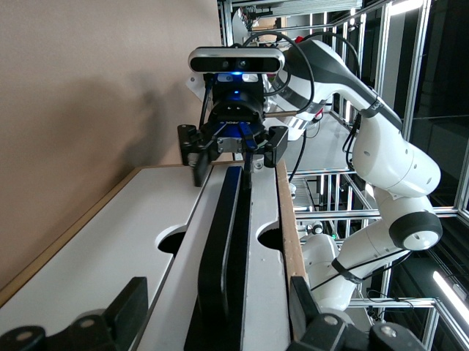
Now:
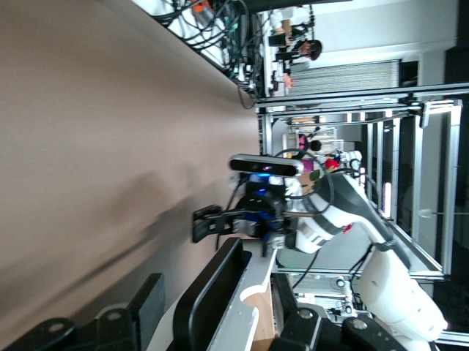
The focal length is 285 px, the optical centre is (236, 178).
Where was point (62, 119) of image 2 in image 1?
out of view
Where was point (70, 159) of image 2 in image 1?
out of view
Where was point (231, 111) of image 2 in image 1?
out of view
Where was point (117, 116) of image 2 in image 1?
out of view
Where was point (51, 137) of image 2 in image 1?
out of view
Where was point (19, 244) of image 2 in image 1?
out of view
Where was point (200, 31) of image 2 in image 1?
out of view
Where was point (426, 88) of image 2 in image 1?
out of view
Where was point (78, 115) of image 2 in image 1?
out of view
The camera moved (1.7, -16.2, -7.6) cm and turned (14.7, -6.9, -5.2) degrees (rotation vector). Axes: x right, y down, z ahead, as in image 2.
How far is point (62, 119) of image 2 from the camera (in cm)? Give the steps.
In image 1: out of view, so can't triangulate
Estimated depth ≈ 27.5 cm
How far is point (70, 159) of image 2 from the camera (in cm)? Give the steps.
In image 1: out of view, so can't triangulate
Estimated depth ≈ 28.4 cm
